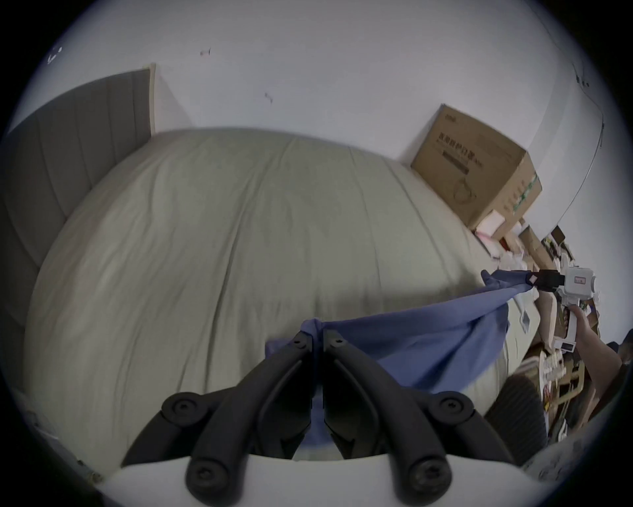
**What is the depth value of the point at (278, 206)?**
38.0 cm

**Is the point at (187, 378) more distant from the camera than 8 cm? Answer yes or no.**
yes

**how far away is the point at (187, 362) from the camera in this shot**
16.3 cm

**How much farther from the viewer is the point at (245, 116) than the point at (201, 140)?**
14.3 cm

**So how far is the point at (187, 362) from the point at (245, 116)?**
95.0 cm

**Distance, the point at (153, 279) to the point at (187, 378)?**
15.2 cm

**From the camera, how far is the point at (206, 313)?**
20.8 cm

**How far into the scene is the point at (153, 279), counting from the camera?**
20.7 cm

